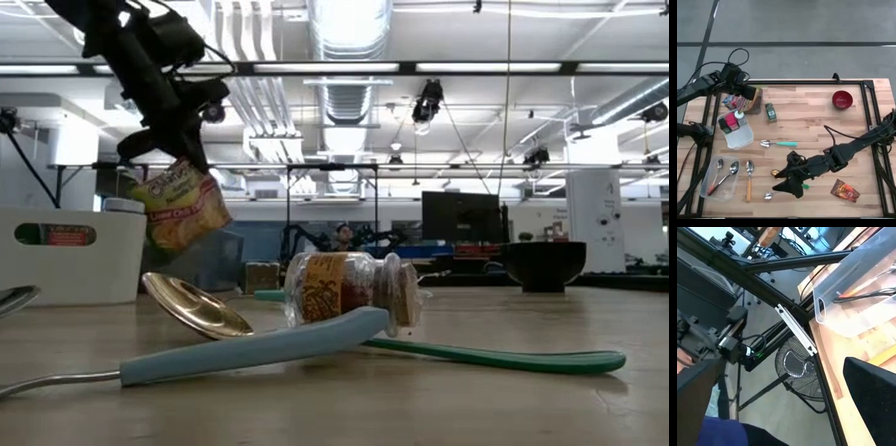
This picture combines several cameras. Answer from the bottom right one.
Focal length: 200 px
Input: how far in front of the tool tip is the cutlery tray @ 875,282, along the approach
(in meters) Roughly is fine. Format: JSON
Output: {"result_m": 0.33}
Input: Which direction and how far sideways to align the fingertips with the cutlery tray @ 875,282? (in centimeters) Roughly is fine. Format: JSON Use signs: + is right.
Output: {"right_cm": 22}
